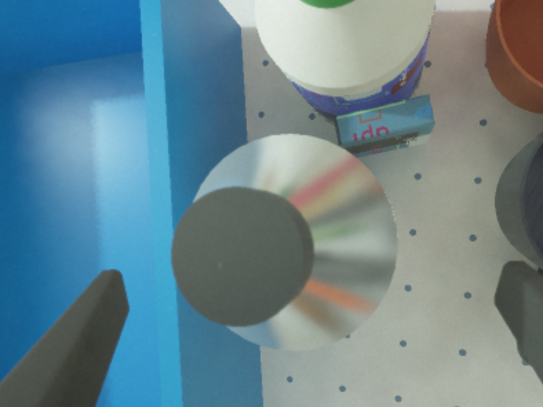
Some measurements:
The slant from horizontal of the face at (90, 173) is 0°.
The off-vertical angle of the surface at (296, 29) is 36°.
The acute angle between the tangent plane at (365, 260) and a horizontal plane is 57°.
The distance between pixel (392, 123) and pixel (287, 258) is 0.11 metres.
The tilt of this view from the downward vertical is 15°.
